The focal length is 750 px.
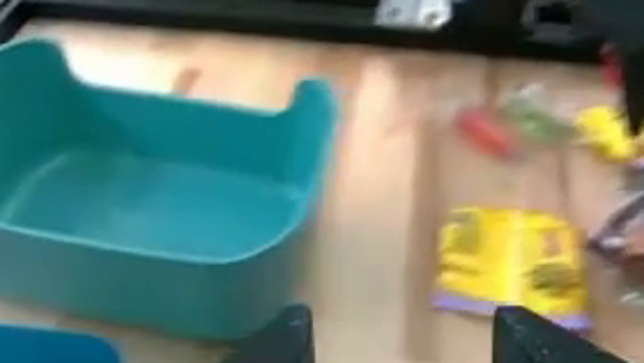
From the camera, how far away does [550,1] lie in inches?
22.53

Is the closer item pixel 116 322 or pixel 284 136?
pixel 116 322

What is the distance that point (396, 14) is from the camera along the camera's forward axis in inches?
22.19

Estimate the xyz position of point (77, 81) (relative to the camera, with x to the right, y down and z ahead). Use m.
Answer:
(-0.144, -0.059, 0.444)

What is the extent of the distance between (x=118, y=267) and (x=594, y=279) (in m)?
0.250

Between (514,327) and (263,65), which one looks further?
(263,65)

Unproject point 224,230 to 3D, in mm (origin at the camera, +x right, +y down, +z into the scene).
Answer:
(-55, 28, 424)

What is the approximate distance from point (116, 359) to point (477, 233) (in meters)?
0.218

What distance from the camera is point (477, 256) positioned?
406 millimetres

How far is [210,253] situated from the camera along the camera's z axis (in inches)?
16.13

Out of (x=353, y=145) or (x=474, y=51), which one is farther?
(x=474, y=51)

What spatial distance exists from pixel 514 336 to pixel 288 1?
533 millimetres

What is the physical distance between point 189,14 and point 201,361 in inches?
12.09

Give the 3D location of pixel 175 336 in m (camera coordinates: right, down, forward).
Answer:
(-0.073, 0.078, 0.372)

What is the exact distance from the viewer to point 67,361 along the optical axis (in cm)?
30.2

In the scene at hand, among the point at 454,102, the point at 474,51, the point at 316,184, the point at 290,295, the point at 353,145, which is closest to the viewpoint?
the point at 316,184

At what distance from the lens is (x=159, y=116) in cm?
44.5

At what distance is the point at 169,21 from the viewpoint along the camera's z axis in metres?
0.580

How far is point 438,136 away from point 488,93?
6.4 cm

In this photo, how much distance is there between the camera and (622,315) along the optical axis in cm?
38.4

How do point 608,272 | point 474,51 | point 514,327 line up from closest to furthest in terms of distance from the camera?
point 514,327 < point 608,272 < point 474,51

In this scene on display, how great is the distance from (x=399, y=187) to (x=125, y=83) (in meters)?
0.214

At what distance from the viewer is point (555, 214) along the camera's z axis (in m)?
0.440
